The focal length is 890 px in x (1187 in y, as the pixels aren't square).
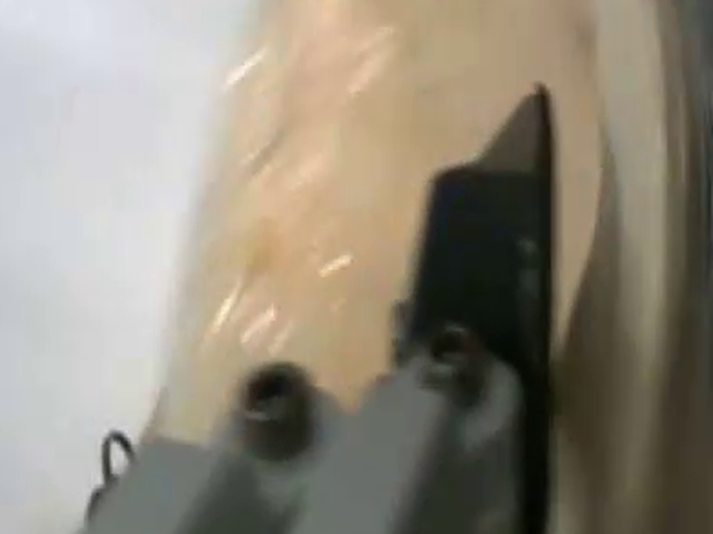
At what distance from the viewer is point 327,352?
176 millimetres

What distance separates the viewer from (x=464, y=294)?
97 mm

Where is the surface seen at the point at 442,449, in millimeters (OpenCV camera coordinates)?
(8, 12, 79)

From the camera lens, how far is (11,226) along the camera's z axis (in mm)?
668

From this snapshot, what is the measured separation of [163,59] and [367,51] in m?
0.505

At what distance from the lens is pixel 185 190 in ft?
2.219

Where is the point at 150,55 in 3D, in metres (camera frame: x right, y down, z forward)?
(-0.138, -0.111, 0.652)

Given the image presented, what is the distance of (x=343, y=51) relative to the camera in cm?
17.6

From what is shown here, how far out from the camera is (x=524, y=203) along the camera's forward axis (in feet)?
0.351

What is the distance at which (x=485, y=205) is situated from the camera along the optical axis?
0.107 m

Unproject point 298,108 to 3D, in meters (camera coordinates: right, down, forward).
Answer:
(-0.011, -0.024, 0.182)

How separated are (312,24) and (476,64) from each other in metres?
0.040

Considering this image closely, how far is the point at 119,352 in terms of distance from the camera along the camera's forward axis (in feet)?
2.275

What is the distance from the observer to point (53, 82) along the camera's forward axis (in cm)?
65.0

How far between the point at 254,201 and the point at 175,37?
0.487 meters
